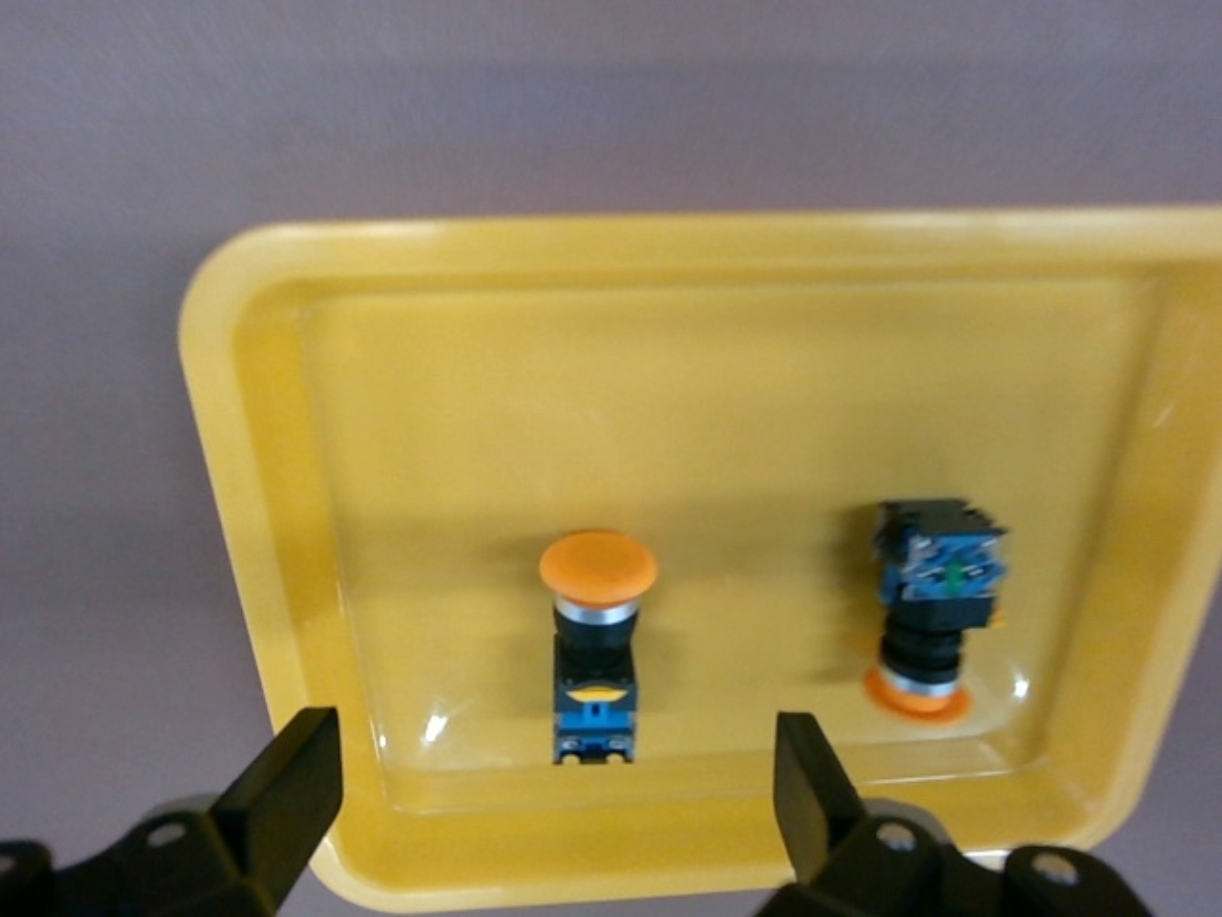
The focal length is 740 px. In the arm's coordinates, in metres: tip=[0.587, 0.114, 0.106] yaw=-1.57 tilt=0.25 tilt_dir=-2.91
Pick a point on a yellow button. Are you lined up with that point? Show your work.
Yellow button: pixel (592, 568)
Where the gripper would land: (564, 534)
Gap right in the picture: about 0.009 m
Gap up in the picture: about -0.006 m
Picture right, in the arm's axes = (cos(yaw), sin(yaw)) = (cos(-1.57), sin(-1.57)) = (0.001, -1.000)
Picture up, in the arm's axes = (-sin(yaw), cos(yaw)) = (1.000, 0.001)
Move = gap right * picture right + gap up * picture up = 0.009 * (0.001, -1.000) + (-0.006) * (1.000, 0.001) = (-0.006, -0.009) m
Target = tip + move = (0.587, 0.114) + (-0.006, -0.009) = (0.581, 0.105) m
Length of the move = sqrt((-0.006)^2 + (-0.009)^2) = 0.011 m
Lined up (within 0.02 m)? 0.011 < 0.02, so yes
